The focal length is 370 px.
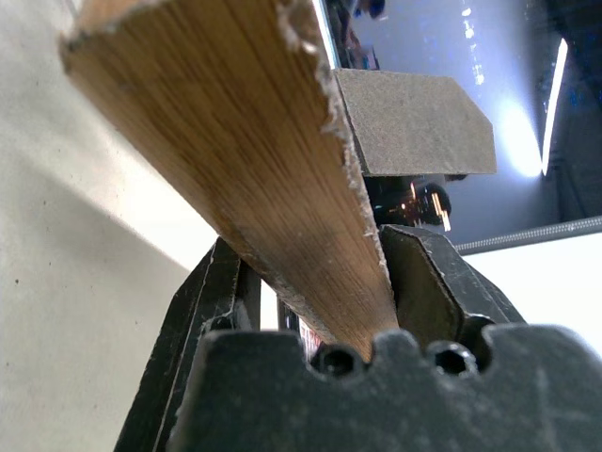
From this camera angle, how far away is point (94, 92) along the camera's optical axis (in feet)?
0.171

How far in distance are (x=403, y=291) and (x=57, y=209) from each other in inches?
6.69

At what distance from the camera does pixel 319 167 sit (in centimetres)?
5.8

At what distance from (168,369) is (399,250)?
0.056 m

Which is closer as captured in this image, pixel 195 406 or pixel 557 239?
pixel 195 406

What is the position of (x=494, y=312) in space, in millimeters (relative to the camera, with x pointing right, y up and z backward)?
(34, -15, -63)

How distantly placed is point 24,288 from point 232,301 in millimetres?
135

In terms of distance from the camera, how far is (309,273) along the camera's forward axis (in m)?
0.071

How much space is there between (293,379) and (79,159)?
0.643ft

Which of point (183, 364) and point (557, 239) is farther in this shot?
point (557, 239)

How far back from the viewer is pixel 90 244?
0.629ft

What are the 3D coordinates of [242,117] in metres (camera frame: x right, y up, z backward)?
(-0.008, 0.016, -0.056)

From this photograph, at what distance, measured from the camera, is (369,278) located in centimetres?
7.6

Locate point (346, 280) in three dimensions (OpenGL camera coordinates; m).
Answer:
(0.010, -0.011, -0.075)

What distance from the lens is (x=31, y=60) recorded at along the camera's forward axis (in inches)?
7.31

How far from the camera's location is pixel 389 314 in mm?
91

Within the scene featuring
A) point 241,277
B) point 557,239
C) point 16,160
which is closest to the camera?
point 241,277

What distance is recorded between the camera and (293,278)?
0.235 ft

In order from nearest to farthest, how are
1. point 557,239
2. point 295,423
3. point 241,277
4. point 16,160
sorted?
point 295,423
point 241,277
point 16,160
point 557,239

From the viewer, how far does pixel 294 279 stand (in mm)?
72

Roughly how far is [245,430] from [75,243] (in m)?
0.171
